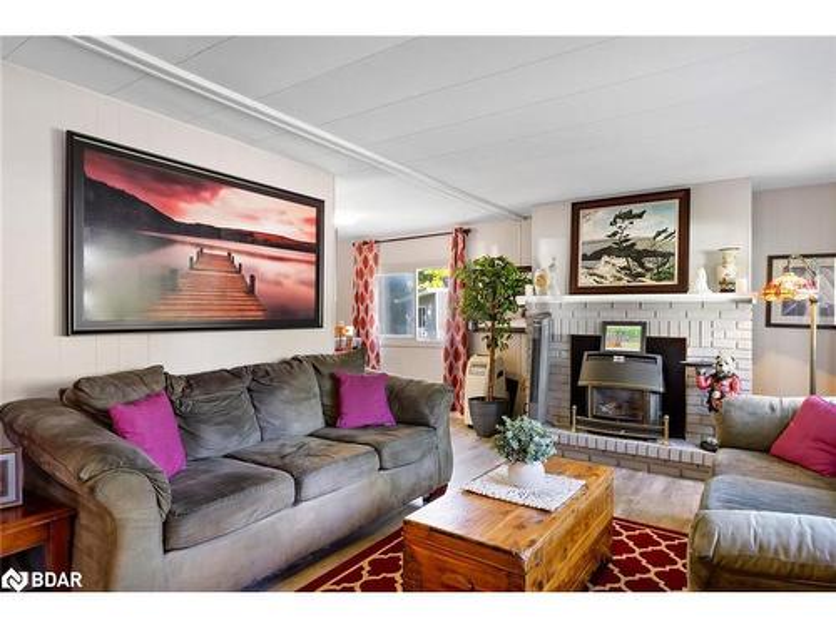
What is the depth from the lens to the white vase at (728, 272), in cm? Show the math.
Opposite edges: (729, 247), (726, 293)
Actual size across the view: about 37.0 cm
Apparent size = sqrt((729 - 726)^2 + (293 - 247)^2) = 46 px
Focal length: about 490 px
Distance from the camera = focal length * actual size / apparent size = 490 * 37.0 / 46 = 394.1 cm
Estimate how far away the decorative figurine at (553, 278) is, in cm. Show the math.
Opposite edges: (551, 256), (555, 295)
Actual size across the view: about 37.9 cm
Apparent size = sqrt((555 - 551)^2 + (295 - 256)^2) = 39 px
Distance from the camera = focal length * actual size / apparent size = 490 * 37.9 / 39 = 476.2 cm
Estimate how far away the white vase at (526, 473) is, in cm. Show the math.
Opposite edges: (507, 474), (545, 474)
Actual size across the view: about 16.7 cm
Apparent size = 545 - 507 = 38 px
Distance from the camera = focal length * actual size / apparent size = 490 * 16.7 / 38 = 215.3 cm
